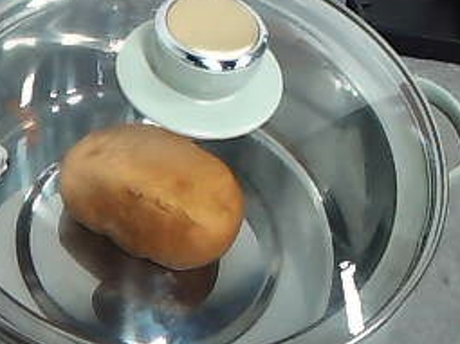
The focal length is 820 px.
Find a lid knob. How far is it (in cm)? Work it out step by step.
Position in the image: (199, 69)
Endpoints: (155, 16), (257, 125)
Size in pixels = √((257 − 155)² + (125 − 16)²) = 149 px
Physical size ≈ 6.0 cm
Distance from the camera = focal length × physical size / size in pixels = 820 × 6.0 / 149 = 33.0 cm
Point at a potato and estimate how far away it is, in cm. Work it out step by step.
Position in the image: (143, 186)
Endpoints: (68, 151), (235, 234)
Size in pixels = √((235 − 68)² + (234 − 151)²) = 186 px
Physical size ≈ 9.2 cm
Distance from the camera = focal length × physical size / size in pixels = 820 × 9.2 / 186 = 40.6 cm
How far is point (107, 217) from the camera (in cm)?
39.4
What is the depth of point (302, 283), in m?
0.446
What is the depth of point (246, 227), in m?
0.464
